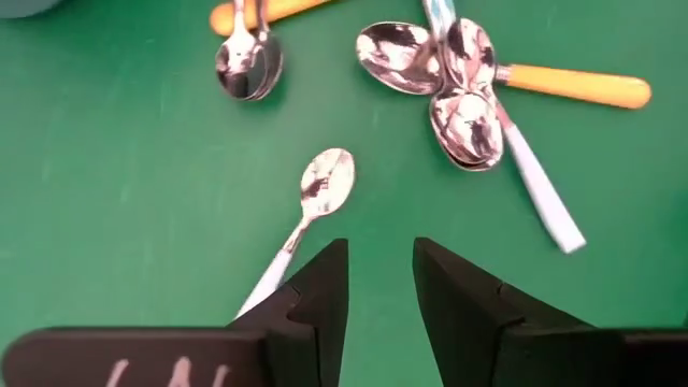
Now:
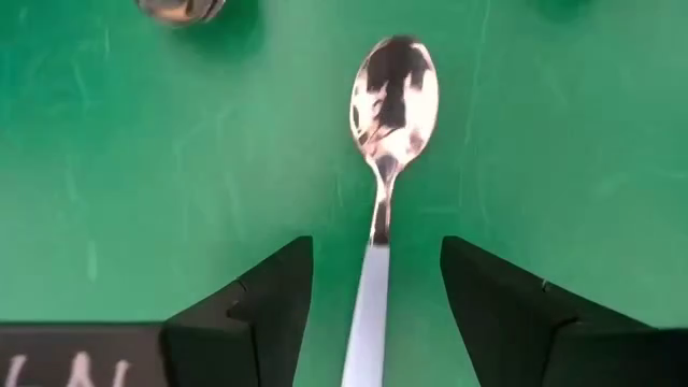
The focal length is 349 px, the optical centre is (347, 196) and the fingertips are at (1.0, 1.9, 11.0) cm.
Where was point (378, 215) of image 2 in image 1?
[295, 236]
